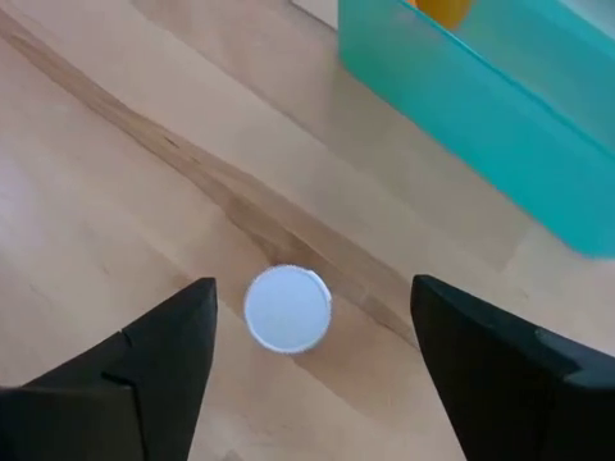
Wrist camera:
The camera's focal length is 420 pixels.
In the wrist camera image, pointing straight at the teal bin at (518,141) requires the gripper to move up.
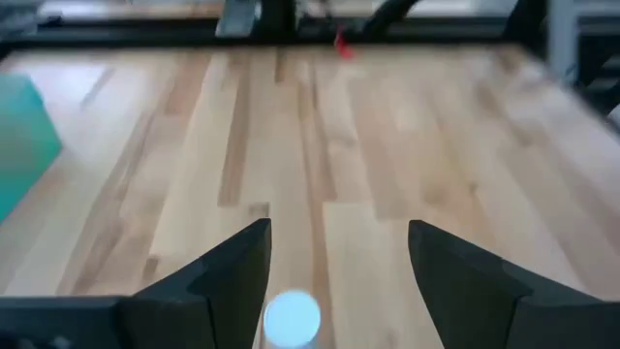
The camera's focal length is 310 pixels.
In the wrist camera image, pointing straight at the cap at (293,317) requires the gripper to move down.
